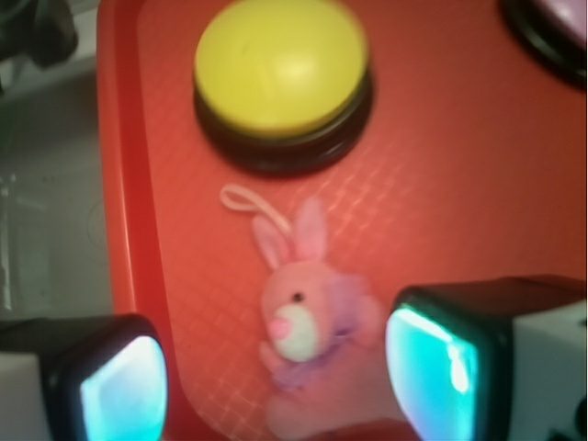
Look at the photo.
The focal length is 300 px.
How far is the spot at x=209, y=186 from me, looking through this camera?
About 0.147 m.
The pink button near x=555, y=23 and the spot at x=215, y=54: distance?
I'd say 0.174 m.
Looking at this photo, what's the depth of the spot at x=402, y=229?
I'd estimate 0.137 m.
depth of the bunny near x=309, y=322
Somewhere near 0.101 m.
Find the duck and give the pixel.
I don't see any duck in this image.
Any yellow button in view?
Yep
